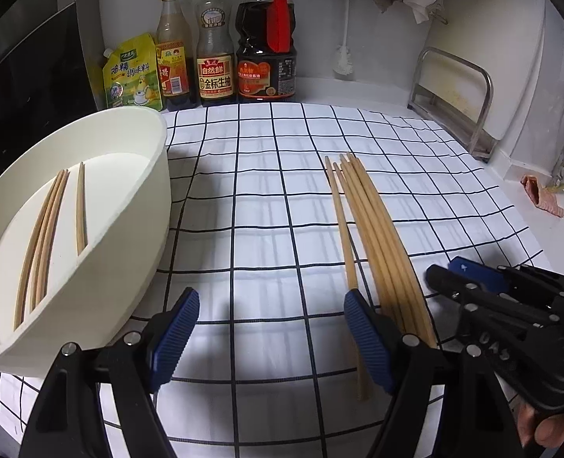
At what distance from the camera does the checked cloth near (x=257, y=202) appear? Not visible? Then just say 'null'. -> 21.5 centimeters
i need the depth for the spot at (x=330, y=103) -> 41.6 centimeters
